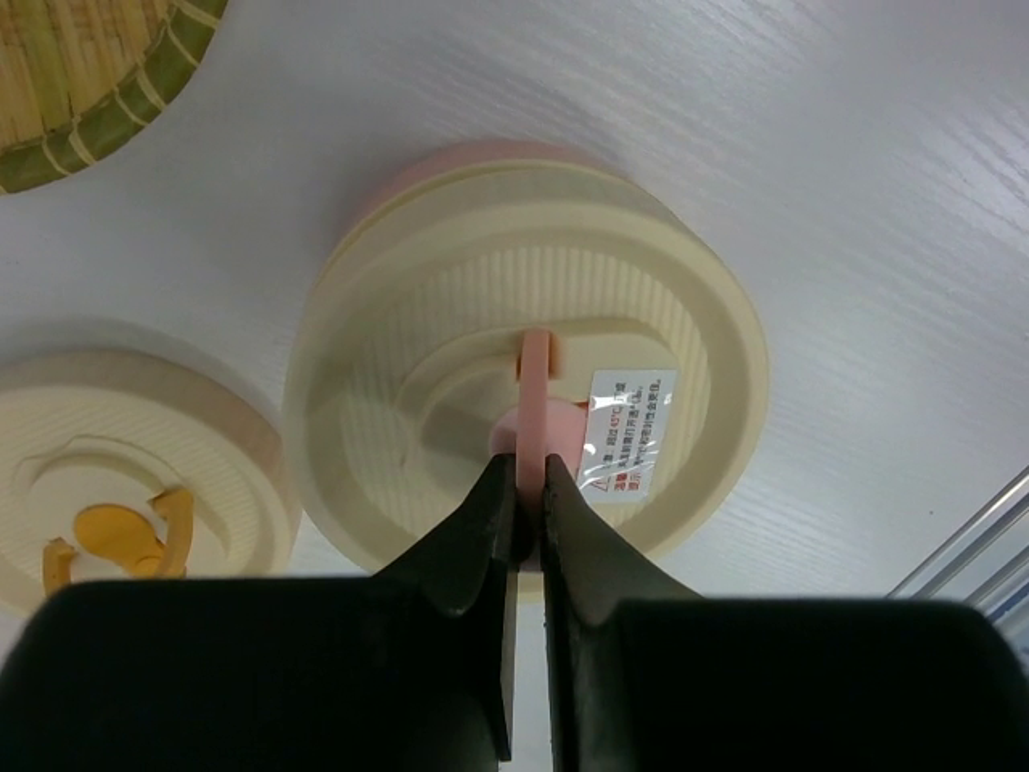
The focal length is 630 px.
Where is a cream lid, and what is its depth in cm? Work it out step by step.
Position in the image: (531, 322)
Opposite edges: (290, 366), (766, 350)
Size in the image = √((766 − 290)² + (366 − 350)²) = 476 px
Real size ≈ 10.7 cm
Distance from the camera = focal length × real size ÷ size in the image = 630 × 10.7 ÷ 476 = 14.2 cm
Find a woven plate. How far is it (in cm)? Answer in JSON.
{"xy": [97, 81], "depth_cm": 14.4}
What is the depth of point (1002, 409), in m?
0.254
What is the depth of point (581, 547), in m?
0.088
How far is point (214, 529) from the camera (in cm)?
21.6
